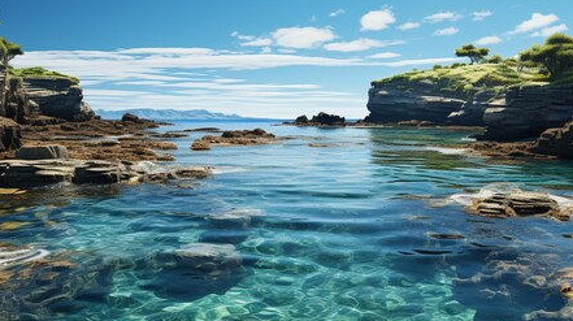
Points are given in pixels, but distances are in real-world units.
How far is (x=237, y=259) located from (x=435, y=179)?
15.4m

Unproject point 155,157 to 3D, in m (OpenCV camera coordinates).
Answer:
(-9.58, -0.15, 32.46)

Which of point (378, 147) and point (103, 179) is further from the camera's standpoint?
point (378, 147)

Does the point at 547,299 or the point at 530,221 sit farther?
the point at 530,221

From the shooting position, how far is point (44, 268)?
9.90 meters

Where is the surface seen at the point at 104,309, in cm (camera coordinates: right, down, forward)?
(-330, 275, 799)

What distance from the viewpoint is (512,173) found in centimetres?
2458

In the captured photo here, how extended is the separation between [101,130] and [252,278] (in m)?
64.0

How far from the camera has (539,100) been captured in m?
42.2

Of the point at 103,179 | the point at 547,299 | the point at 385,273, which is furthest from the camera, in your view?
the point at 103,179

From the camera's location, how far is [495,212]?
548 inches

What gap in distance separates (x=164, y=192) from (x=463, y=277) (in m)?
14.2

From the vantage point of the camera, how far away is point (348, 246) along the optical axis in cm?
1144

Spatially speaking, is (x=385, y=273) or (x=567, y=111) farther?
(x=567, y=111)

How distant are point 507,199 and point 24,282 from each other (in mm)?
14626

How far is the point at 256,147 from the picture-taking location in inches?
1885

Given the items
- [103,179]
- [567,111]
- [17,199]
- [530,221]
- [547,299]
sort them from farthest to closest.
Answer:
1. [567,111]
2. [103,179]
3. [17,199]
4. [530,221]
5. [547,299]

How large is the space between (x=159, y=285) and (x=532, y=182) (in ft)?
64.4

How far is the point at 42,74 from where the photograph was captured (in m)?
85.4

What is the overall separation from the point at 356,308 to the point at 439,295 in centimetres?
179

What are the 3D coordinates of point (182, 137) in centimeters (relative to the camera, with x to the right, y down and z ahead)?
(-1539, -343, 6572)

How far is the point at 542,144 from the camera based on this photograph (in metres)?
34.3

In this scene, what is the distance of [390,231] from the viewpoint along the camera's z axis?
41.1 ft
